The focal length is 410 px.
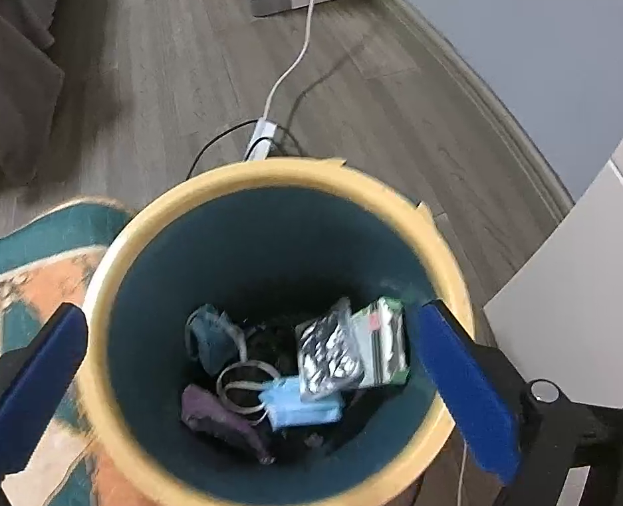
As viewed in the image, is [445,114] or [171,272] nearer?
[171,272]

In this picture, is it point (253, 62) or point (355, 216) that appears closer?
point (355, 216)

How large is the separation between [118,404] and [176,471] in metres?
0.059

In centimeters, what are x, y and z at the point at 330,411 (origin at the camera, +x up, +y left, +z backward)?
(-15.1, -2.2, -36.8)

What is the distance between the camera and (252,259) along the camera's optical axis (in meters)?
0.373

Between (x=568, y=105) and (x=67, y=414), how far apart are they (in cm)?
61.8

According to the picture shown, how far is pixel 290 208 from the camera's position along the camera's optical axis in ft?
1.060

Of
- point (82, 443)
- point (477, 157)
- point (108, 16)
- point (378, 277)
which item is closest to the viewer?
point (82, 443)

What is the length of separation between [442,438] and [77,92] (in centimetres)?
93.8

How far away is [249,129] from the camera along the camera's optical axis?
0.671 m

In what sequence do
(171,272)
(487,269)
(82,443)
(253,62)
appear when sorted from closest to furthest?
1. (82,443)
2. (171,272)
3. (487,269)
4. (253,62)

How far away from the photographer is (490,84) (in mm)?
573

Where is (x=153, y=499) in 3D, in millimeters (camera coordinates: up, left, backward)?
(-153, 86, -200)

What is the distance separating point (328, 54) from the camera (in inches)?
29.33

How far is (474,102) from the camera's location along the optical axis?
2.031ft

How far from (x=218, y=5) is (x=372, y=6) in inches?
15.17

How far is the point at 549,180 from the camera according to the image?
1.669 feet

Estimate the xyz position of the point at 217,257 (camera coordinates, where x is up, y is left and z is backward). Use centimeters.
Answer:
(-0.4, 8.2, -35.0)

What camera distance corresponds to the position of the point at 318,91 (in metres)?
0.700

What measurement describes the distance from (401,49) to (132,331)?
0.727 m

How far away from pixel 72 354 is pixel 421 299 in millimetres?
248

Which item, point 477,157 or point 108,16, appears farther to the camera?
point 108,16

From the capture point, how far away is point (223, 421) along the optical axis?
1.167ft
